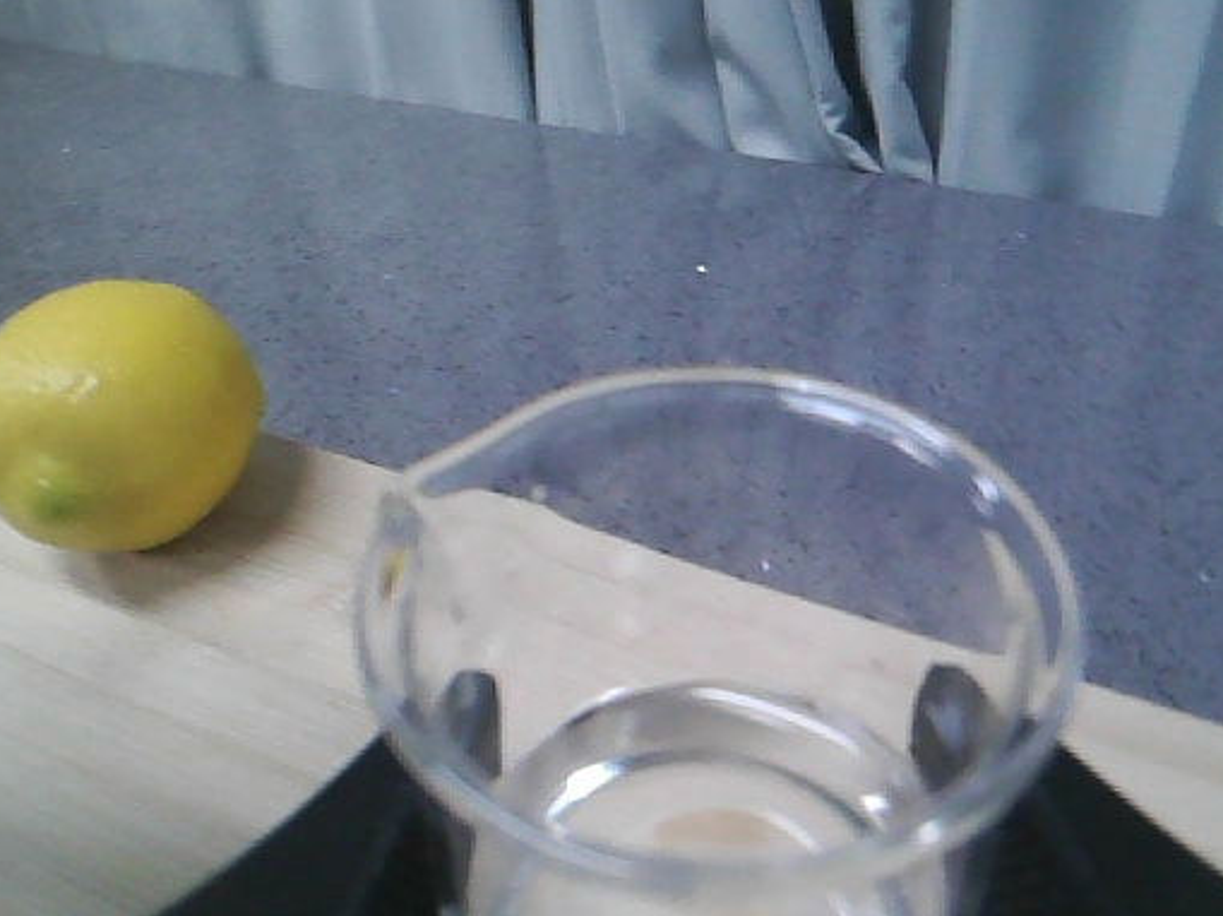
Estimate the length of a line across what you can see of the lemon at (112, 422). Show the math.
Physical size: about 6.8 cm
Endpoints: (112, 280), (112, 549)
Apparent size = 549 - 280 = 269 px
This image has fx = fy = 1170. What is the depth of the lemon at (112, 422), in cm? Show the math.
Depth = focal length * physical size / apparent size = 1170 * 6.8 / 269 = 29.6 cm
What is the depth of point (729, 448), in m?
0.11
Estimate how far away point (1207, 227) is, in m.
0.53
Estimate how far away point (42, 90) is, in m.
0.71
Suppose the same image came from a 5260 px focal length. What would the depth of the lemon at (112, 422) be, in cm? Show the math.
Depth = focal length * physical size / apparent size = 5260 * 6.8 / 269 = 133.0 cm
